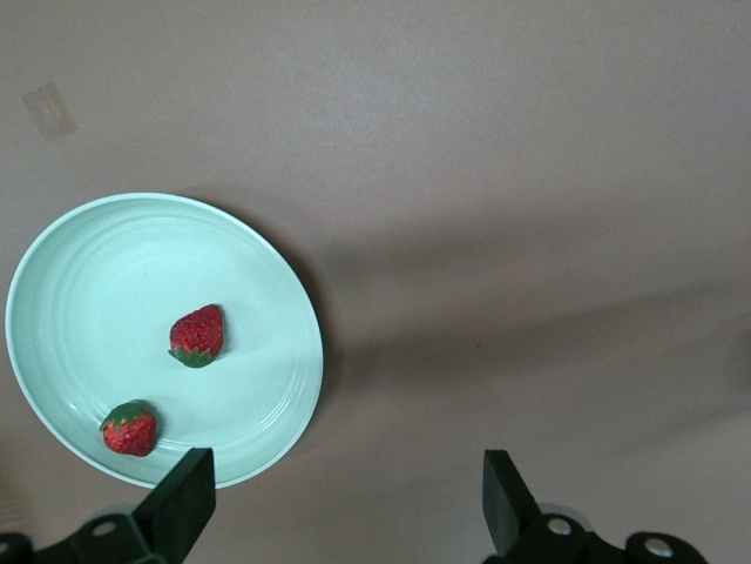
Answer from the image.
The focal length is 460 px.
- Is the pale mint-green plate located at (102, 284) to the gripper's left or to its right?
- left
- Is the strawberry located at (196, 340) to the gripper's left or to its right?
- left
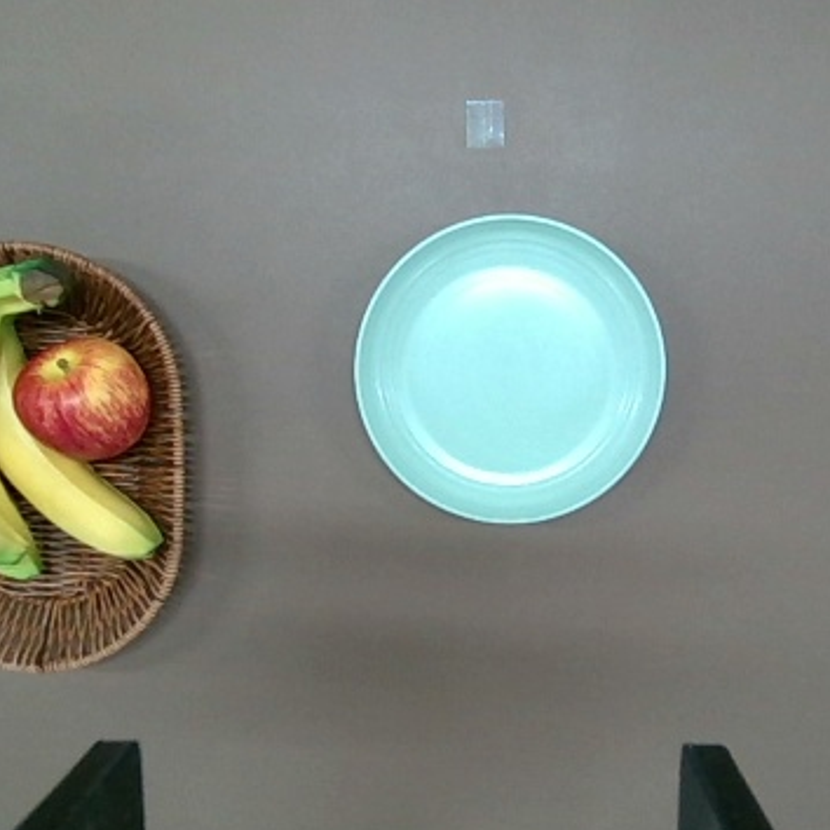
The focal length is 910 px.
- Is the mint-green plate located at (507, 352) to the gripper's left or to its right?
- right
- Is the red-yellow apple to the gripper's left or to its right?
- left
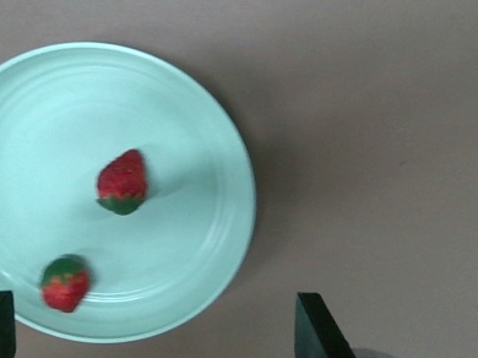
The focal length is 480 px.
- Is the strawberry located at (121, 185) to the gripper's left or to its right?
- left
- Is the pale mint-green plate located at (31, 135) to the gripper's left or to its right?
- left
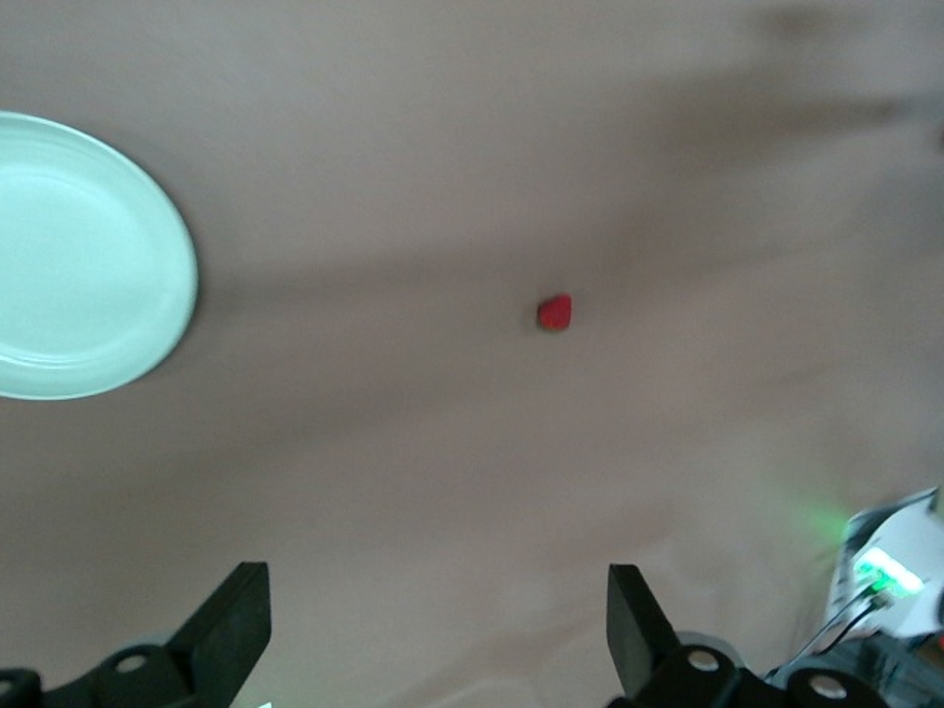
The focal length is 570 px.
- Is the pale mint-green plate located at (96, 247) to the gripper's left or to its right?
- left
